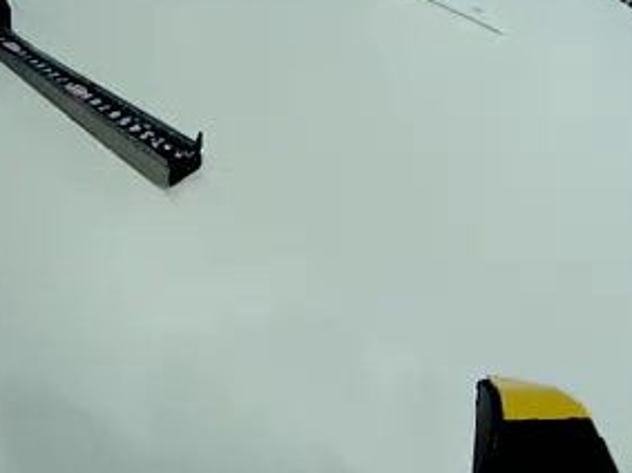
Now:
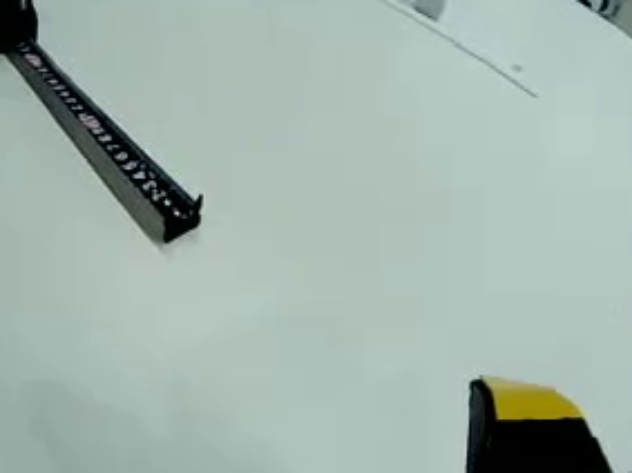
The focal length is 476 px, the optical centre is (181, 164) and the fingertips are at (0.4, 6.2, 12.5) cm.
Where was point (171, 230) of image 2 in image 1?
[175, 172]
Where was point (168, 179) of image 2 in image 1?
[165, 127]
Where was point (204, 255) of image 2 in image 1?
[209, 193]
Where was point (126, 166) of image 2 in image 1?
[120, 122]
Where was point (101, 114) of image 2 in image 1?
[87, 82]
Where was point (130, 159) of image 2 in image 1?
[123, 115]
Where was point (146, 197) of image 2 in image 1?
[146, 145]
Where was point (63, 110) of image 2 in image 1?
[48, 85]
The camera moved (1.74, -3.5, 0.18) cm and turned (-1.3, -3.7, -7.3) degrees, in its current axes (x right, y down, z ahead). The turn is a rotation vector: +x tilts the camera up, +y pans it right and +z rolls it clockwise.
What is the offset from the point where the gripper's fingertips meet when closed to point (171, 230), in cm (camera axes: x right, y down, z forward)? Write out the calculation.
Match in image 1: (175, 172)
Lens distortion: small
With the camera's turn undone = (175, 172) rotated by (1.3, 3.7, 7.3) degrees = (205, 162)
Shift in y = 162 − 230 = -68 px
Pixels from centre = 162 − 164 = -2 px
Depth = (focal length × move down − pixels from centre × move ahead) / shift = (476 × (-3.5) − (-2) × 0.18) / (-68) = (-1666 − (-0.36)) / (-68) = -1665.64 / (-68) = 24.5 cm
Right of the camera = (x − centre x) × depth / focal length = (171 − 181) × 24.5 / 476 = -0.5 cm
Down from the camera = (y − centre y) × depth / focal length = (230 − 164) × 24.5 / 476 = 3.4 cm
Offset = (right, down, depth) − fingertips = (-0.5, 3.4, 24.5) − (0.4, 6.2, 12.5) = (-0.9, -2.8, 12.0) cm
Between the fingers? no
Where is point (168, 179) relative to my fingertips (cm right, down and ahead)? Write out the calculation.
Match in image 1: (165, 127)
Lens distortion: small
With the camera's turn undone = (165, 127) rotated by (1.3, 3.7, 7.3) degrees = (201, 116)
Shift in y = 116 − 179 = -63 px
Pixels from centre = 116 − 164 = -48 px
Depth = (focal length × move down − pixels from centre × move ahead) / shift = (476 × (-3.5) − (-48) × 0.18) / (-63) = (-1666 − (-8.64)) / (-63) = -1657.36 / (-63) = 26.3 cm
Right of the camera = (x − centre x) × depth / focal length = (168 − 181) × 26.3 / 476 = -0.7 cm
Down from the camera = (y − centre y) × depth / focal length = (179 − 164) × 26.3 / 476 = 0.8 cm
Offset = (right, down, depth) − fingertips = (-0.7, 0.8, 26.3) − (0.4, 6.2, 12.5) = (-1.1, -5.4, 13.8) cm
Between the fingers? no
